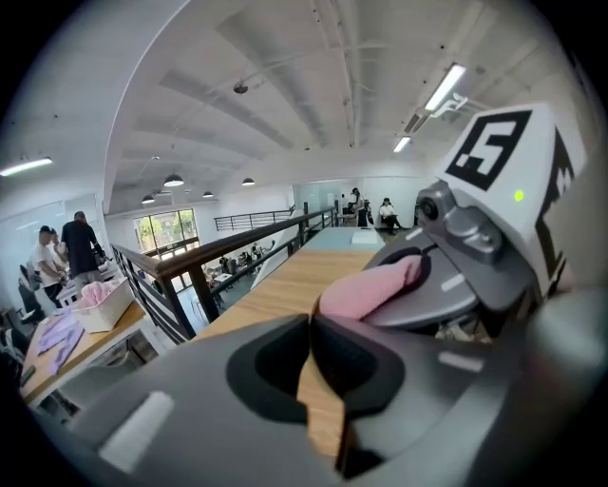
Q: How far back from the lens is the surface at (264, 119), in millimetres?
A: Roughly 3365 mm.
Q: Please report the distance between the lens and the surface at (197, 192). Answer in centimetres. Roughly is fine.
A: Roughly 579 cm.
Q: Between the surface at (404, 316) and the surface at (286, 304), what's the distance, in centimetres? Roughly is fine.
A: Roughly 59 cm.
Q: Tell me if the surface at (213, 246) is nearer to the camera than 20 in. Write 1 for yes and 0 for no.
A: 0
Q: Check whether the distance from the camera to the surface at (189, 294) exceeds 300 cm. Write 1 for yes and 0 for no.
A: 1
